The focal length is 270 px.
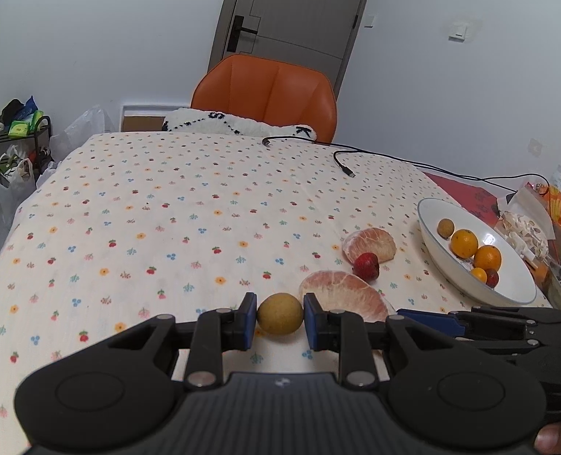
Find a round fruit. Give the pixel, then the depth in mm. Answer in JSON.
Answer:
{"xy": [279, 313], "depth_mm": 148}

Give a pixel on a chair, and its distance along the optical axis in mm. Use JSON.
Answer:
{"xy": [270, 94], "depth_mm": 865}

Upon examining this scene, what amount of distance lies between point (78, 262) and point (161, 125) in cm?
148.0

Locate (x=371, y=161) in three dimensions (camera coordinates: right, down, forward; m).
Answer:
(0.197, -0.145, 0.559)

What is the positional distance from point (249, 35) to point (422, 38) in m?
0.974

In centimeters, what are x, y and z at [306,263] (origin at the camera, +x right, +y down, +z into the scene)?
(2.3, 3.2, 23.4)

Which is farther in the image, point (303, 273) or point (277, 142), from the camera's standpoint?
point (277, 142)

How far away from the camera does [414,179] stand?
545 mm

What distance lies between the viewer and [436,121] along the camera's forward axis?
102.1 centimetres

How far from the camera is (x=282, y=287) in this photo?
20.4 centimetres

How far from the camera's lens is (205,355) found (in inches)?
2.78

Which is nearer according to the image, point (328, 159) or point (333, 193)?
point (333, 193)

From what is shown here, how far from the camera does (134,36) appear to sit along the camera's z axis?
42.71 inches

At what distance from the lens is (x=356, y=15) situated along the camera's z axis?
1370 millimetres

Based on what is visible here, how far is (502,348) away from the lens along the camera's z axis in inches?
3.57

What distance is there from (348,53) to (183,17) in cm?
108.7

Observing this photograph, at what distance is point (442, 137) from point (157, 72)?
5.070 feet

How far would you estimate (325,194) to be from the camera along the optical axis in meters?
0.355

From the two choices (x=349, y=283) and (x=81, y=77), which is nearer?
(x=349, y=283)

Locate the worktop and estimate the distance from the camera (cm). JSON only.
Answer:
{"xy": [146, 211], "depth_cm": 23.8}
